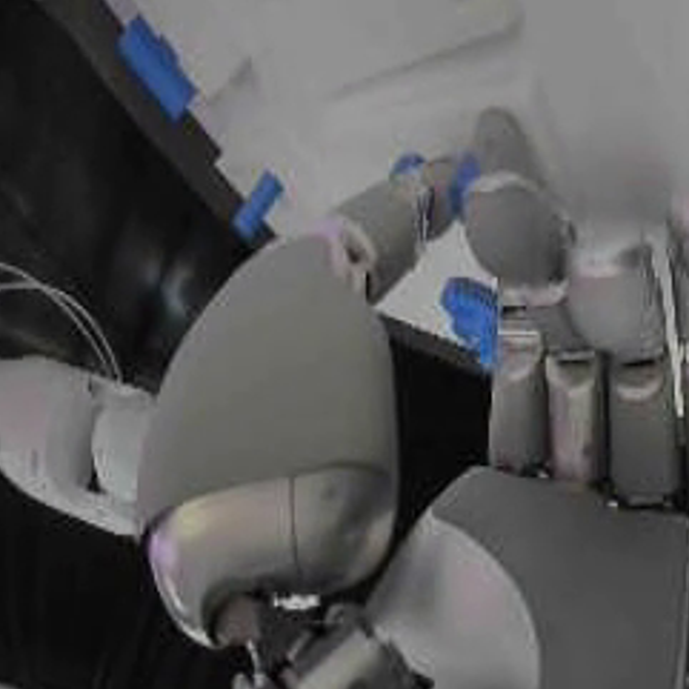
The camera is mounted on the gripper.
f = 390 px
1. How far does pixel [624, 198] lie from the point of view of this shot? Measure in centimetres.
9.5 cm
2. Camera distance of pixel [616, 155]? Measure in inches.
3.4 in
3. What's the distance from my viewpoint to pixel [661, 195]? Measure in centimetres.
8.4 cm
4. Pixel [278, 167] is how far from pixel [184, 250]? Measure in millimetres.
476 mm
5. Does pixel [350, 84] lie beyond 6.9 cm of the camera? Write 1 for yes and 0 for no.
1
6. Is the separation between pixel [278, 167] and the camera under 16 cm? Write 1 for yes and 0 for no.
0
